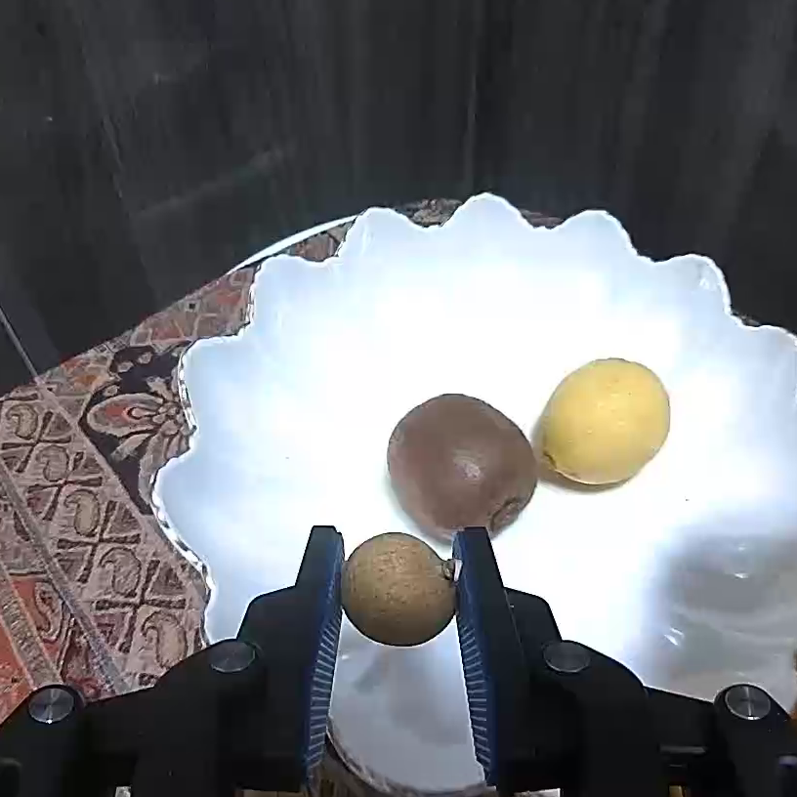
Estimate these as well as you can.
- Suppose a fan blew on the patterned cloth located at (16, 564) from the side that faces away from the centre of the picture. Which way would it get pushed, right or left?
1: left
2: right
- 2
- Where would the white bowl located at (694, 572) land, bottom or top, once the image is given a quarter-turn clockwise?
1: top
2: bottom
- 2
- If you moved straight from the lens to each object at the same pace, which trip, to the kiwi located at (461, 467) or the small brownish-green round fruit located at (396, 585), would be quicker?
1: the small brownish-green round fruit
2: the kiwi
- 1
